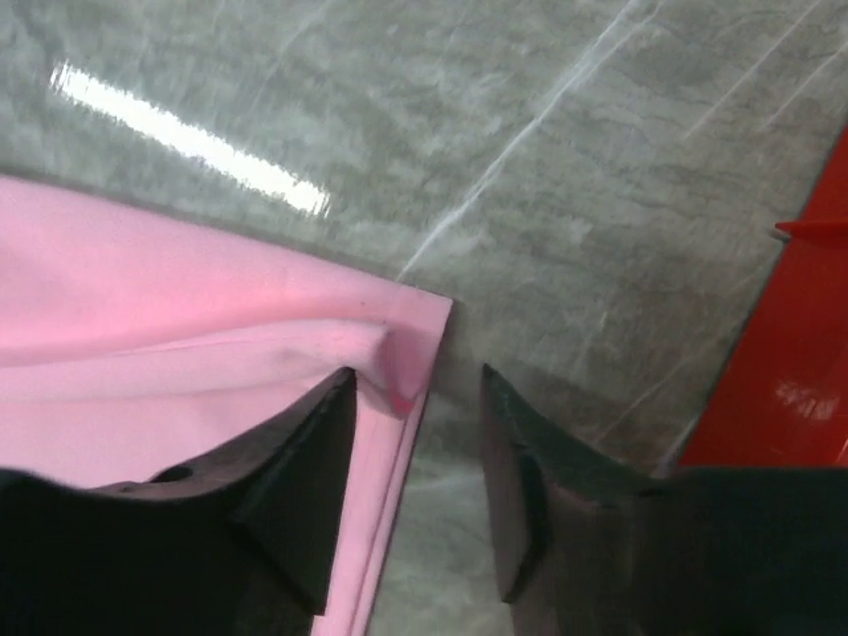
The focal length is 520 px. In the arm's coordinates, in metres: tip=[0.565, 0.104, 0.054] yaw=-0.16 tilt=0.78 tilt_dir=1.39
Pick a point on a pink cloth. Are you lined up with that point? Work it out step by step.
Pink cloth: pixel (157, 334)
Going straight down, the gripper lands at: (417, 360)
Offset right in the image ≈ -0.088 m
Offset up in the image ≈ 0.009 m
Image right, in the arm's axes = (cos(yaw), sin(yaw)) = (cos(-0.16), sin(-0.16)) = (0.987, -0.159)
Image up, in the arm's axes = (-sin(yaw), cos(yaw)) = (0.159, 0.987)
Move = offset right × image right + offset up × image up = -0.088 × (0.987, -0.159) + 0.009 × (0.159, 0.987) = (-0.085, 0.023) m
Goal = tip + move = (0.565, 0.104) + (-0.085, 0.023) = (0.480, 0.127) m
Length of the move = √((-0.085)² + 0.023²) = 0.088 m
Lined up (within 0.02 m)? 0.088 ≥ 0.02, so no
